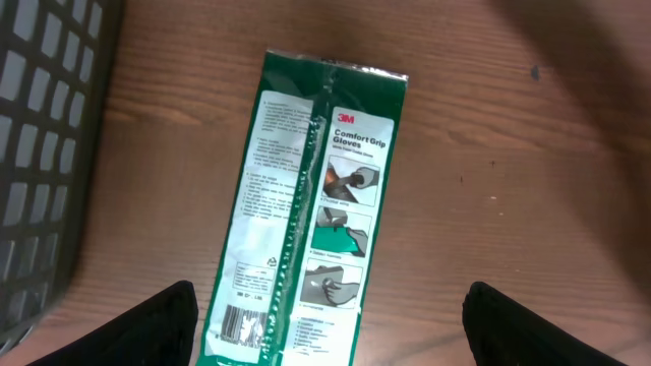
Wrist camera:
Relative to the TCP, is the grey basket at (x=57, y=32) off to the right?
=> No
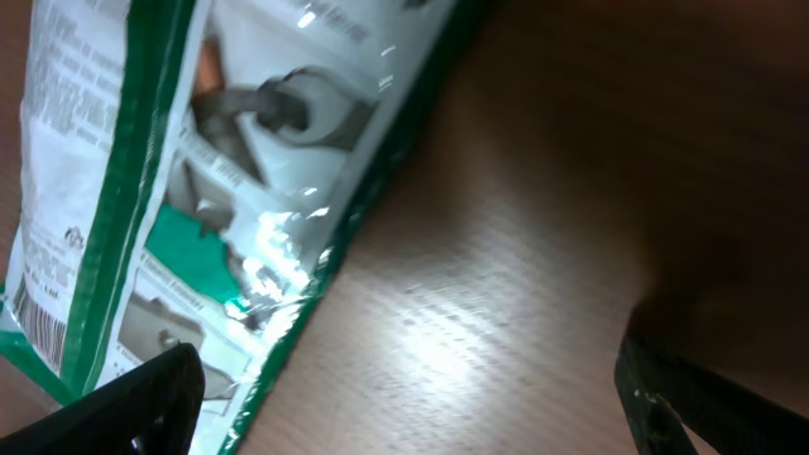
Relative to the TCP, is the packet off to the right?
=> No
